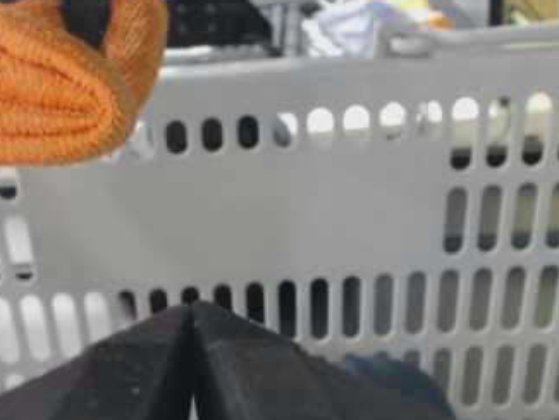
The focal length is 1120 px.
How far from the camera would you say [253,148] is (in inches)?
16.66

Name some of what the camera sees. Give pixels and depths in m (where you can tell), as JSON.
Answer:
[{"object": "cloth", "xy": [2, 71], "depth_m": 0.220}, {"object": "shopping basket", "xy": [355, 81]}]

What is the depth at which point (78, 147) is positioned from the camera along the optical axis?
223 mm

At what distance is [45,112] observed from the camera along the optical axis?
0.222m

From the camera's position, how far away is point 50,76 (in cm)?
21.9
